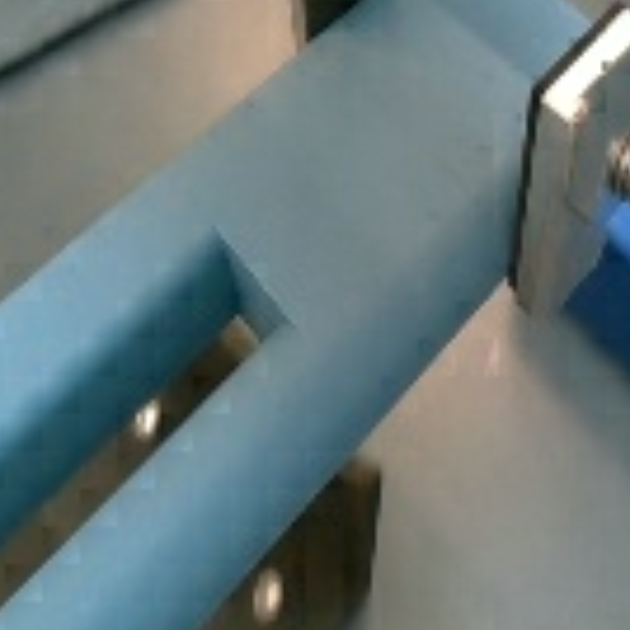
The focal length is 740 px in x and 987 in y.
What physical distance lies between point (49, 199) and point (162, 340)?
0.272m

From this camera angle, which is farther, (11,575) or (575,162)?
(11,575)

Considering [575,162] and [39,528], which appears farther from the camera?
[39,528]

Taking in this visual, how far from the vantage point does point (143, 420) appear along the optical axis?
0.302m

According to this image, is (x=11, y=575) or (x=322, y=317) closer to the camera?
(x=322, y=317)

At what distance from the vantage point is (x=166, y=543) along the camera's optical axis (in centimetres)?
10.3

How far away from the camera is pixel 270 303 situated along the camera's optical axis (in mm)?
118

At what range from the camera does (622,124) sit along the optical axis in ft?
0.344

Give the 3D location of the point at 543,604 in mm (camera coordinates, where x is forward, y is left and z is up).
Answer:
(276, -88, -84)

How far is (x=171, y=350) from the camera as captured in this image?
127 mm

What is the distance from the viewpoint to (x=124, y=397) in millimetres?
125

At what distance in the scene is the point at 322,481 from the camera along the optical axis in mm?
114

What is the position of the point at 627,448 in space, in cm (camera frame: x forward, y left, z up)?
(30.6, -13.6, -4.4)

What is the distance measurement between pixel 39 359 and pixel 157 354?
1.8 cm

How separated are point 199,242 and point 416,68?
0.047m

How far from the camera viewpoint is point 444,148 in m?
0.126

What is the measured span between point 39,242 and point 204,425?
27.7 centimetres

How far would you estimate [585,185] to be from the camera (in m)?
0.107

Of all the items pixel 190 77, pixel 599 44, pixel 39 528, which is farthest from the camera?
pixel 190 77

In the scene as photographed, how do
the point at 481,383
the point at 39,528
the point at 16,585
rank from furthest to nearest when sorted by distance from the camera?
the point at 481,383 > the point at 39,528 > the point at 16,585

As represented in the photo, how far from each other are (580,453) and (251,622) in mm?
146

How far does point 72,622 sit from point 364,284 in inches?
2.12

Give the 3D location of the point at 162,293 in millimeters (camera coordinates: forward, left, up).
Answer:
(123, 24, 3)
